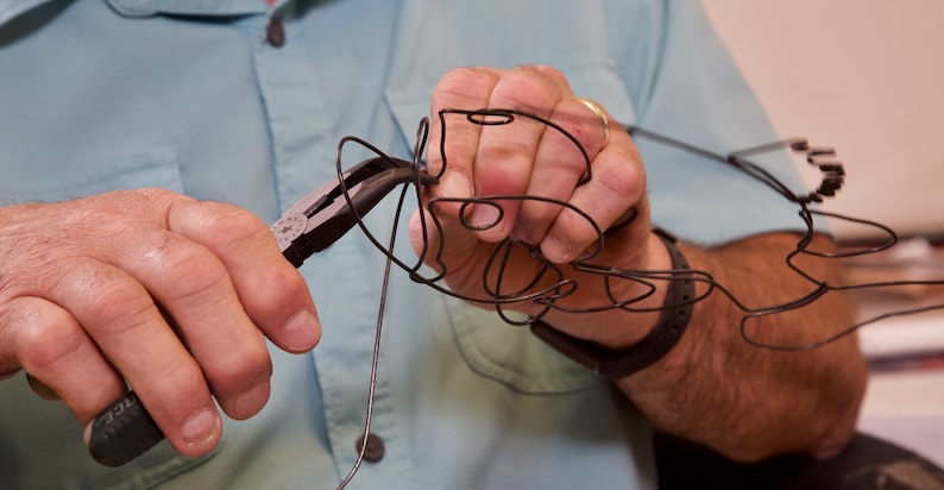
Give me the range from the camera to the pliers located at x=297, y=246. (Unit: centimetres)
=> 54.9 centimetres
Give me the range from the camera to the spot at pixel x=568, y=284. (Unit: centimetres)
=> 64.3 centimetres
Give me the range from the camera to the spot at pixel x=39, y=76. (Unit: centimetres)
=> 70.4 centimetres
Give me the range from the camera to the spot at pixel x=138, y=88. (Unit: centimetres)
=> 71.5 centimetres
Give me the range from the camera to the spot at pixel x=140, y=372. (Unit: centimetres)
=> 51.1 centimetres
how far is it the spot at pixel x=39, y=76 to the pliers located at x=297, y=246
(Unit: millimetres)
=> 245 millimetres
